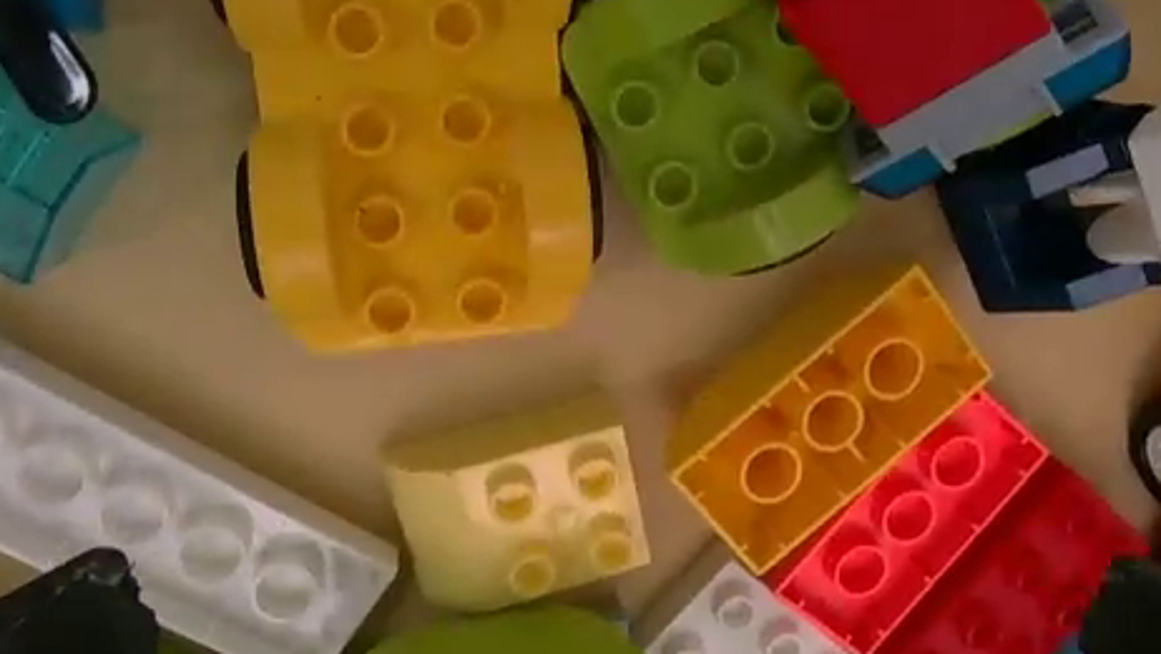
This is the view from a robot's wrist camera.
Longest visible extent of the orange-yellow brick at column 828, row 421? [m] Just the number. 0.066
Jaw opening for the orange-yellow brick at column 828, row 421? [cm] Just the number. 3.8
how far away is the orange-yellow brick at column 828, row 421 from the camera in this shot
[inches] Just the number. 8.0
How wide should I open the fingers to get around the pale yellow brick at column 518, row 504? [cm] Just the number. 4.7
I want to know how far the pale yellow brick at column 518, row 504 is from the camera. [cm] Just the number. 19.4
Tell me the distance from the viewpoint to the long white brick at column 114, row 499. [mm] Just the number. 181
